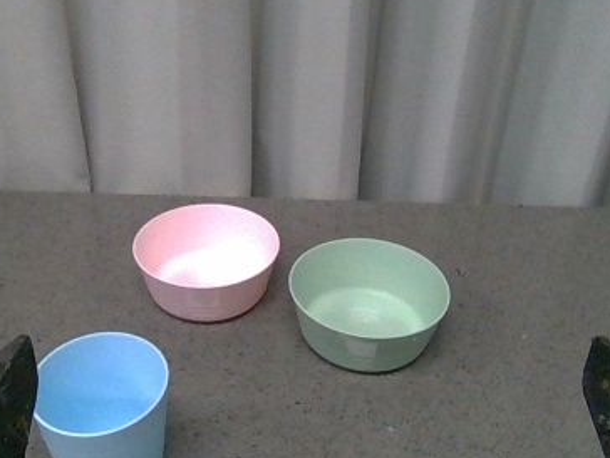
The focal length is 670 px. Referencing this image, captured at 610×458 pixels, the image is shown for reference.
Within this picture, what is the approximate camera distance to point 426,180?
722mm

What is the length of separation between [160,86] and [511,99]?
36.3 centimetres

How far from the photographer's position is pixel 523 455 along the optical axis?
0.443m

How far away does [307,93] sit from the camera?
25.76 inches

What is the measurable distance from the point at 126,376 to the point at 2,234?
0.963ft

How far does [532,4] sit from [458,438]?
427 millimetres

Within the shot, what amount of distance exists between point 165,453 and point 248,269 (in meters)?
0.194

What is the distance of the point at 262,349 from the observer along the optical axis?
50.8 centimetres

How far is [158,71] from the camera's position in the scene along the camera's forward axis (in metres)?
0.625

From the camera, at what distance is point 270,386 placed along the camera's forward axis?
47.7cm

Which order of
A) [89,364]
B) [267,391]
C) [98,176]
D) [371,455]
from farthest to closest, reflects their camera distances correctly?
[98,176] → [267,391] → [371,455] → [89,364]

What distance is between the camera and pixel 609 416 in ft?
0.323

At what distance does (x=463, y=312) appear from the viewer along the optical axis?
0.559 m

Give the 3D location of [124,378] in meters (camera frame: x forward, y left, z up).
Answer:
(0.407, 0.111, -0.092)

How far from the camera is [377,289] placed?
1.843 ft

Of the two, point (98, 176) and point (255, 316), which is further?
point (98, 176)

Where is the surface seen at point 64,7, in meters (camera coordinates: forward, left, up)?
(0.595, 0.223, 0.206)

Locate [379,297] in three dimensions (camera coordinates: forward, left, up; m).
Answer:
(0.558, -0.060, -0.056)

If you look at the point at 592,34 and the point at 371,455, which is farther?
the point at 592,34

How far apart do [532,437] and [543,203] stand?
0.351m

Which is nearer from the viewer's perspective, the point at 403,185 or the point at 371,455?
the point at 371,455

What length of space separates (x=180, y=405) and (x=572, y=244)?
0.408 meters

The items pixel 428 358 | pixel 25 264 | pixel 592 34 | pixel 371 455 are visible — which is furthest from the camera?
pixel 592 34
